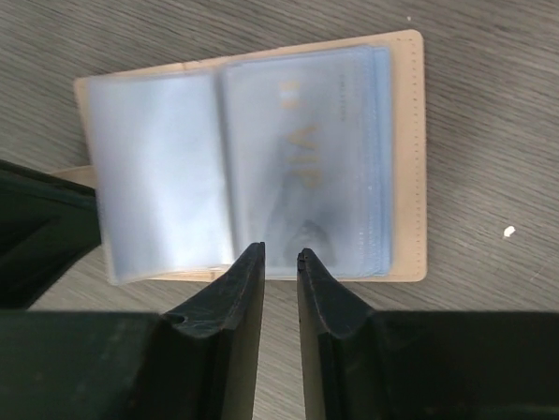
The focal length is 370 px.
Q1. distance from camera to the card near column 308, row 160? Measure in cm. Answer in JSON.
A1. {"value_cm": 15.4}

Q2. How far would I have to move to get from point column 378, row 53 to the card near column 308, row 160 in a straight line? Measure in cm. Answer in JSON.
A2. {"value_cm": 5.0}

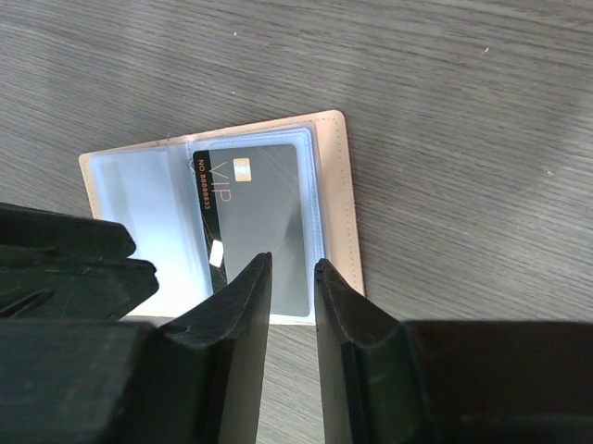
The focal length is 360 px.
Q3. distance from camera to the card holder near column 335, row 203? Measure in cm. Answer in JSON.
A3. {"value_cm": 16.8}

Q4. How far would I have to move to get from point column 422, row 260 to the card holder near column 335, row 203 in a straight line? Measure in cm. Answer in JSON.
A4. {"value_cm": 4.6}

